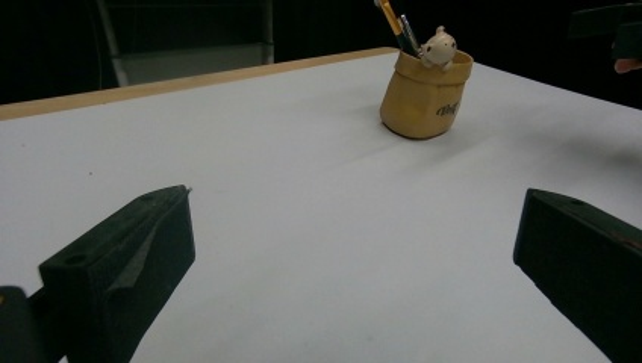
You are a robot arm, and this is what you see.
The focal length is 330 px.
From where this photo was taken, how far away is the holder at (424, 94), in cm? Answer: around 31.4 cm
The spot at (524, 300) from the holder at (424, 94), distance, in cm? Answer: around 19.7 cm
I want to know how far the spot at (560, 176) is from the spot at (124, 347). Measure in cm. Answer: around 36.4 cm
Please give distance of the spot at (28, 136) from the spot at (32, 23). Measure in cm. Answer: around 130.6 cm
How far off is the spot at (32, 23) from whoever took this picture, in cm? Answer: around 118.3 cm
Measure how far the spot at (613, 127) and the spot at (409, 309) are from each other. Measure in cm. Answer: around 41.5 cm
